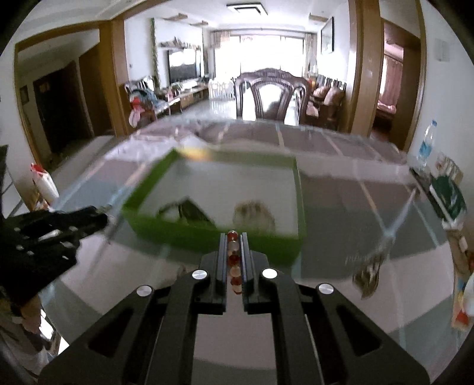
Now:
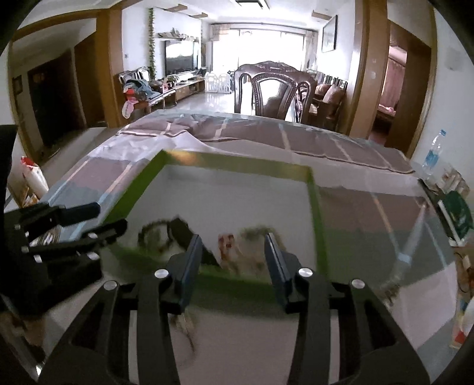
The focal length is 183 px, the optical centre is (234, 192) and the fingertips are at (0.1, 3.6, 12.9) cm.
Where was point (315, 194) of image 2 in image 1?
[298, 176]
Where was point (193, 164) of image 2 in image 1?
[199, 160]
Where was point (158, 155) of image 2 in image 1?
[169, 154]
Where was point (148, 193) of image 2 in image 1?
[161, 183]
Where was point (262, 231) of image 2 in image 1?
[256, 207]
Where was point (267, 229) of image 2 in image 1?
[259, 204]
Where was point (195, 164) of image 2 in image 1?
[201, 160]
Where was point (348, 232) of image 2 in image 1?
[333, 210]
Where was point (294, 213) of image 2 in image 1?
[282, 193]
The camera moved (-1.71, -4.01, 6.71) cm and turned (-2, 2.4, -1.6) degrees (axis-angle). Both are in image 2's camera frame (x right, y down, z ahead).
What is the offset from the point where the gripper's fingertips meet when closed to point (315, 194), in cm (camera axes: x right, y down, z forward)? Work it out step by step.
In image 1: (298, 176)
Lens distortion: too large to triangulate
Estimated depth ≈ 25.4 cm
Right of the camera ≈ 12.0 cm
Down from the camera ≈ 0.3 cm
Offset = (right, down, depth) - fingertips = (12.0, 0.3, 25.4) - (0.1, 3.6, 12.9) = (11.9, -3.3, 12.5) cm
If I closed now, would that point be between the fingertips? no
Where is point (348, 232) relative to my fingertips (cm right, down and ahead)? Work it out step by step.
In image 1: (333, 210)
Lens distortion: too large to triangulate
Estimated depth ≈ 28.0 cm
Right of the camera ≈ 20.8 cm
Down from the camera ≈ 7.2 cm
Offset = (right, down, depth) - fingertips = (20.8, 7.2, 28.0) - (0.1, 3.6, 12.9) = (20.7, 3.6, 15.1) cm
If I closed now, would that point be between the fingertips? no
